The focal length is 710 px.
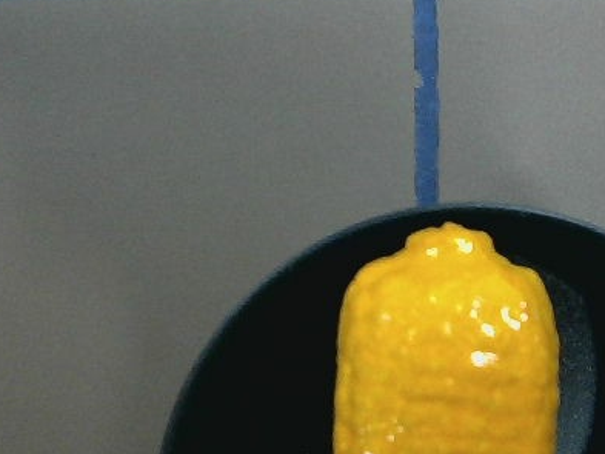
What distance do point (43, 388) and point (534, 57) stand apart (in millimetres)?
244

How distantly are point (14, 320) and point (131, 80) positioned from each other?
4.39 inches

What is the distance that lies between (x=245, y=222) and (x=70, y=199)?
0.248ft

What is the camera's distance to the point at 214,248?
0.300 meters

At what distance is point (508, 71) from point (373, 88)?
0.183 ft

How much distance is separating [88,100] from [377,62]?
0.124m

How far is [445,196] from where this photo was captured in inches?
11.19

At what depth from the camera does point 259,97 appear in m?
0.297

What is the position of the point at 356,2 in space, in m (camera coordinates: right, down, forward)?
(0.022, -0.094, 0.291)

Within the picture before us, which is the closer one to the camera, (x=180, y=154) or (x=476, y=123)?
(x=476, y=123)

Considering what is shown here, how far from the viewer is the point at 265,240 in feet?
0.972

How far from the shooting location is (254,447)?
26.4 cm

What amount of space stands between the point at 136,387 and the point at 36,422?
4.5 cm

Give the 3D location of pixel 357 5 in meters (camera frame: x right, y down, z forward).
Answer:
(0.023, -0.092, 0.291)

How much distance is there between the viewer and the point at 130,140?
0.307m

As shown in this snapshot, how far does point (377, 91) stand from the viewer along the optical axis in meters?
0.289

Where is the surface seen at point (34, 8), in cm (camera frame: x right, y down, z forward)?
(-11.5, -9.4, 31.4)

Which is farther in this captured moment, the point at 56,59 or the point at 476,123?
the point at 56,59

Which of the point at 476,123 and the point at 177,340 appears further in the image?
the point at 177,340

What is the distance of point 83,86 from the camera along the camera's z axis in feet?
1.017

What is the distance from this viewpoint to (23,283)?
0.313 m
